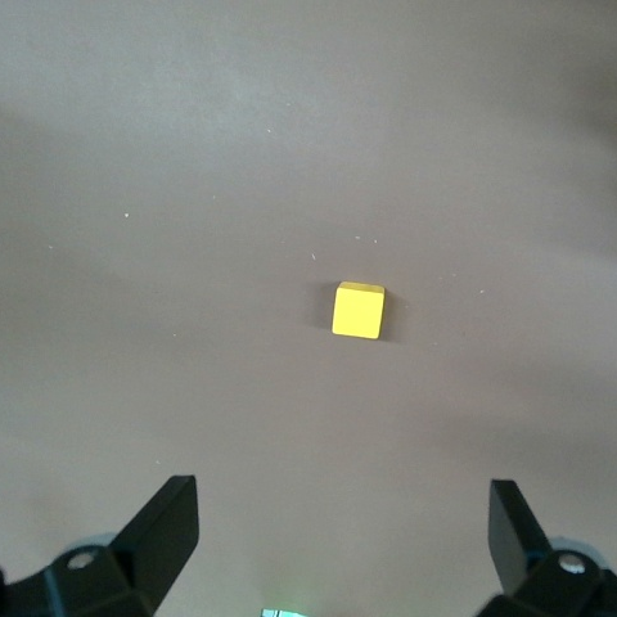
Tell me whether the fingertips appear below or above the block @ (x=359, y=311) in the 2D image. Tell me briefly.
The fingertips appear below the block @ (x=359, y=311) in the 2D image.
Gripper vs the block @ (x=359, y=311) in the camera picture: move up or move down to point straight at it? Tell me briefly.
Needs to go up.
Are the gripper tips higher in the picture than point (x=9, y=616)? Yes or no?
Yes.
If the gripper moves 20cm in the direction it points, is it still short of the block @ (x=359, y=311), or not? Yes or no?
yes
